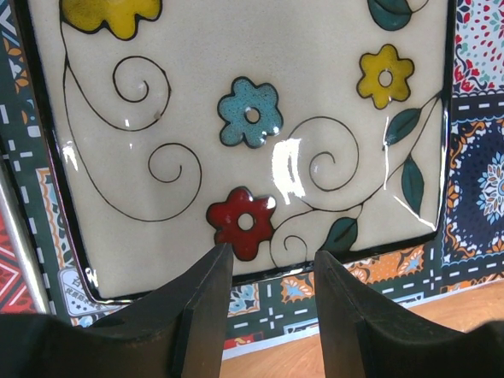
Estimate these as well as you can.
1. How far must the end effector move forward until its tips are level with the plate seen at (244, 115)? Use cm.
7.8 cm.
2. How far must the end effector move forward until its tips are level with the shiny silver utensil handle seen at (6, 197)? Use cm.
3.2 cm.
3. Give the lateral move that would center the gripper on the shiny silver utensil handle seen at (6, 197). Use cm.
Left by 12.7 cm.
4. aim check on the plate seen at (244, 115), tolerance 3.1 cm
Yep.
